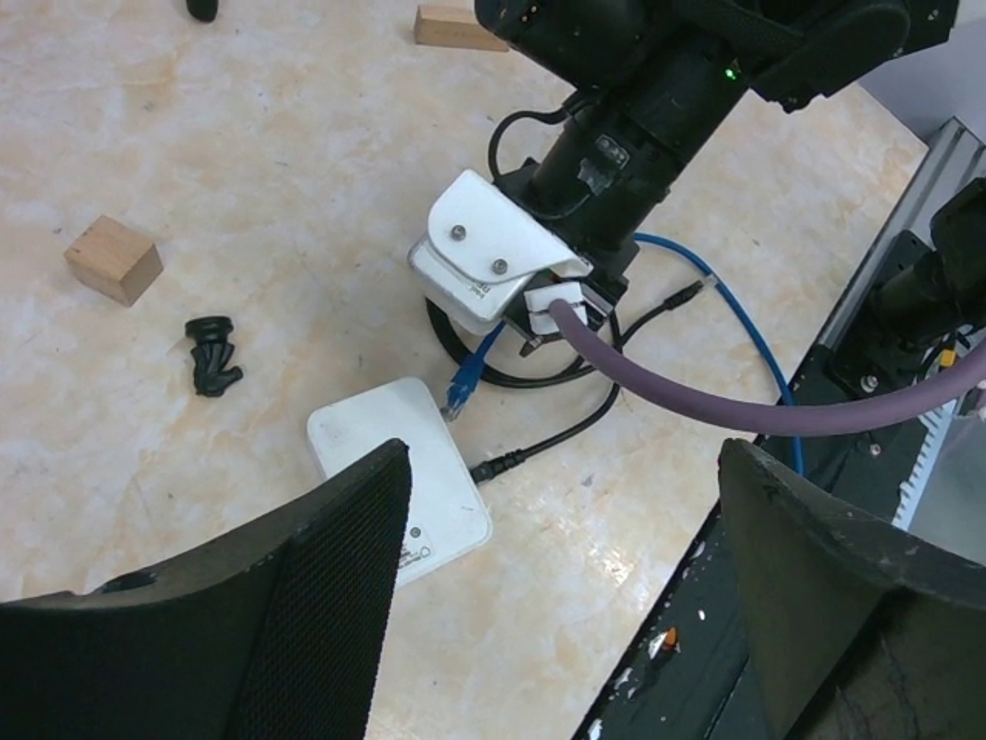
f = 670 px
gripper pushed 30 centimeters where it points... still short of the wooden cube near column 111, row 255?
Nope.
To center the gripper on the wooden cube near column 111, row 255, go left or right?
Left.
